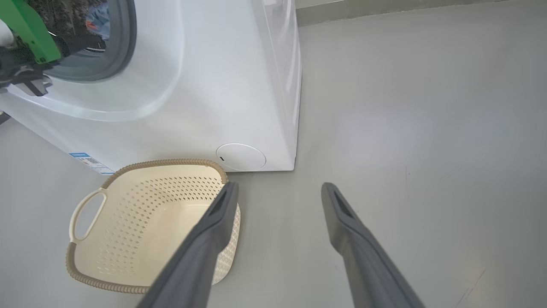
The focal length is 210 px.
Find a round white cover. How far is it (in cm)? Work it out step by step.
Location: (240, 156)
Edge pixels: (218, 157), (265, 157)
Size in the image = 265 − 218 = 47 px
Actual size ≈ 9.9 cm
Depth = focal length × actual size / size in the image = 210 × 9.9 / 47 = 44.2 cm
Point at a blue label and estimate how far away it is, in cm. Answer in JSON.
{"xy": [87, 160], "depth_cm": 52.0}
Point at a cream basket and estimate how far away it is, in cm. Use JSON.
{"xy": [140, 223], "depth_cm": 45.1}
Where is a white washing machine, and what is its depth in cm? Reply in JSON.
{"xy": [222, 84], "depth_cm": 28.5}
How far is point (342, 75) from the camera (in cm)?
62.8
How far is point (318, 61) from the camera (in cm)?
70.0
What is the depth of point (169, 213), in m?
0.48
